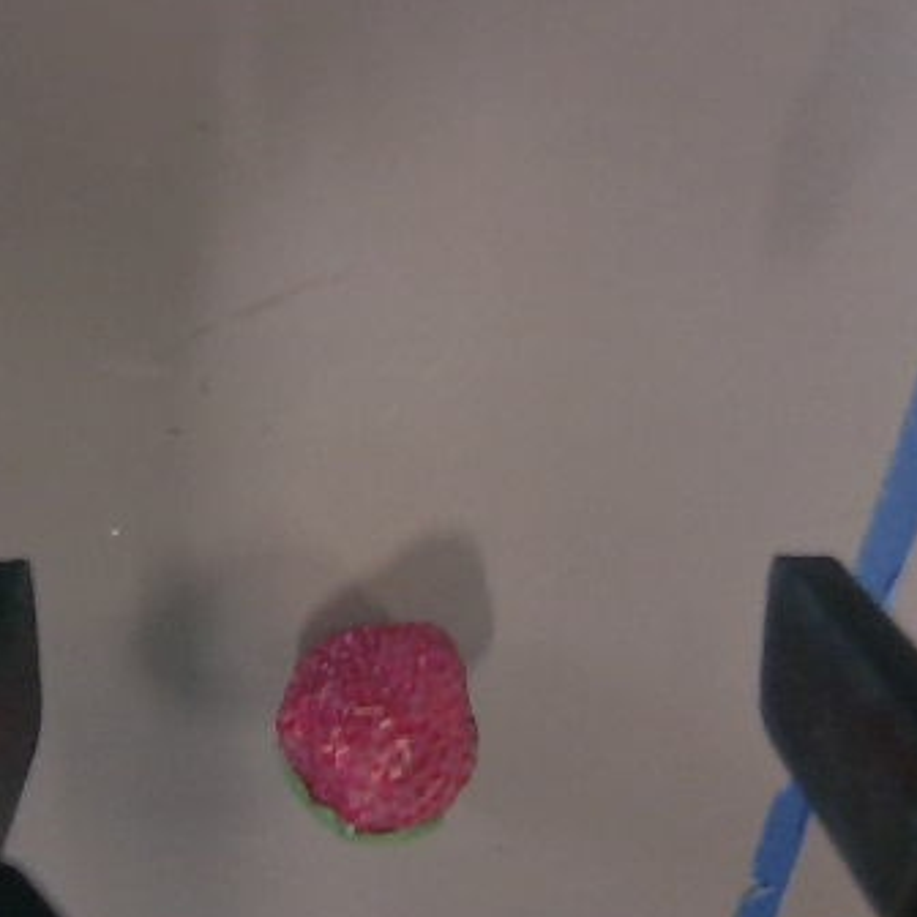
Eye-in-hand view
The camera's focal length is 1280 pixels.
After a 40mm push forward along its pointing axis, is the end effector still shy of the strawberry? nope
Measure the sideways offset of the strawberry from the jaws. 1mm left
